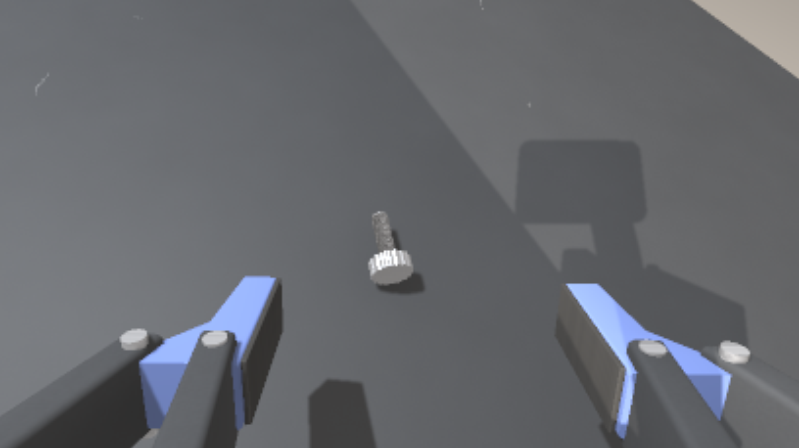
**Horizontal alignment with the spot at (474, 112) requires moving which way, left or right?**
Right, I think.

**In gripper terms, how much left/right and up/down until the tool tip points at the spot at (28, 208) in cm?**
The move is 13.0 cm to the left and 0.7 cm up.

**Fingertips: closer than 7 cm to the bolt? (yes/no)**
Yes.

**Based on the wrist camera, what up or down move of the end effector aligns it with the spot at (474, 112) in cm?**
Moving 2.9 cm up aligns it.

